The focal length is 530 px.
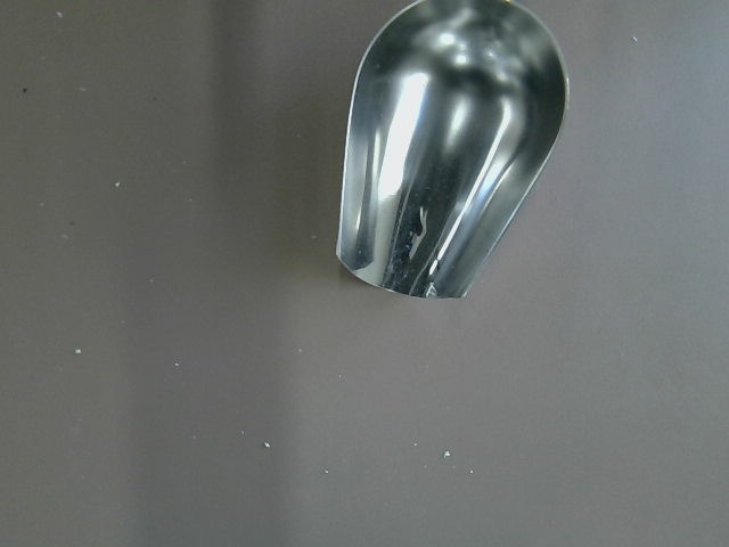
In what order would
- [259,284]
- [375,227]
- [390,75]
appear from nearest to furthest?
[390,75]
[375,227]
[259,284]

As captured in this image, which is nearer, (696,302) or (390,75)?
(390,75)

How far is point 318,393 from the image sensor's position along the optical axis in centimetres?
30.2

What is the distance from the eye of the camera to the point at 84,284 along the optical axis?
29.3 cm

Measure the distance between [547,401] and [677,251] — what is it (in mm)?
111

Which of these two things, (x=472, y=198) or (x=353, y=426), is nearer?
(x=472, y=198)

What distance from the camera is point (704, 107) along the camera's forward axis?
28.3cm

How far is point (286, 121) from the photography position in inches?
11.16

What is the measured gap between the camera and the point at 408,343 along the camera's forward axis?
0.30 m

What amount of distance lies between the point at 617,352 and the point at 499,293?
77mm

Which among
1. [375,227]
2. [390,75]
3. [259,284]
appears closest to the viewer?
[390,75]

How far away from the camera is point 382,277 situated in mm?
282

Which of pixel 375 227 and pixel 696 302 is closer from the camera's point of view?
pixel 375 227

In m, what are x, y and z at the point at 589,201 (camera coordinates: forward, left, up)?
(0.289, -0.123, 0.039)

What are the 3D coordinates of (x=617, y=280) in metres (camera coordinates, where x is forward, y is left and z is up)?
(0.294, -0.141, -0.005)

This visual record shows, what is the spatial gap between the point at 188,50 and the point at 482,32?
0.499ft

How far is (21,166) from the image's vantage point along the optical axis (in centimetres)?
28.6

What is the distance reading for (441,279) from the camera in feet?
0.90

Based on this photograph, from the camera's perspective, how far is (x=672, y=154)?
286 millimetres

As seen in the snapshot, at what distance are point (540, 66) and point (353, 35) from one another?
9.9 cm

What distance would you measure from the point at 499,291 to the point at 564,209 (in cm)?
5.7

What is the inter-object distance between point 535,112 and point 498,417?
0.553ft

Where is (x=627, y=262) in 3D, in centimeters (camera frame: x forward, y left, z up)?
(29.3, -14.5, 0.5)
